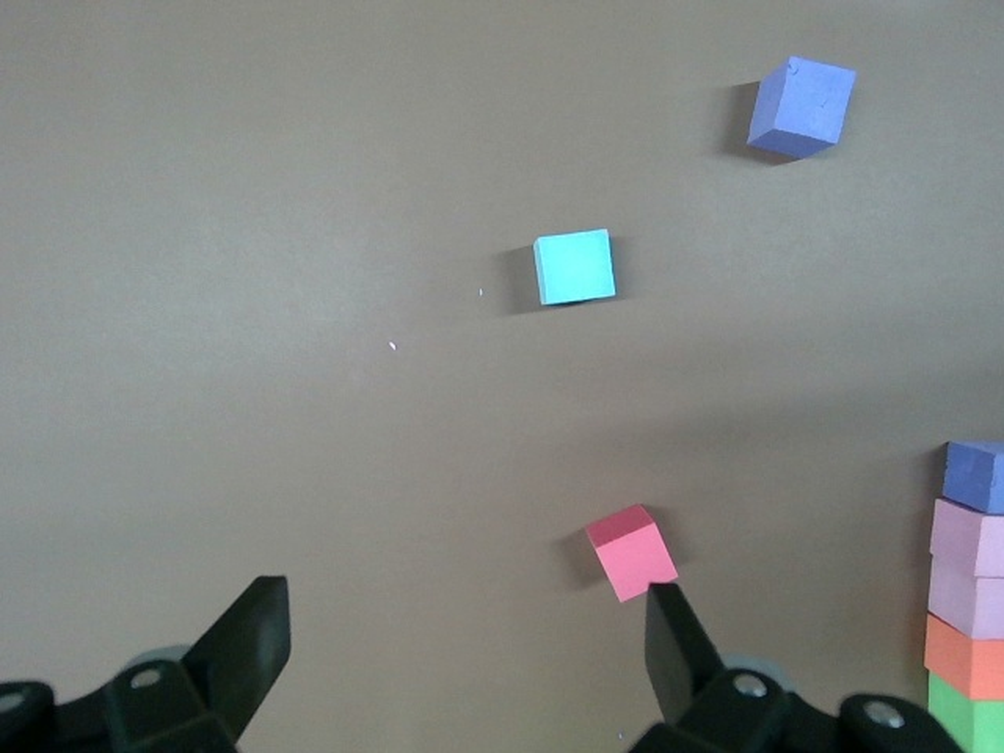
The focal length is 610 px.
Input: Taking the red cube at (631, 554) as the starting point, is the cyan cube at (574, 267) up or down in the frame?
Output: Up.
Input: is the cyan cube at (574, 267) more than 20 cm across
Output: No.
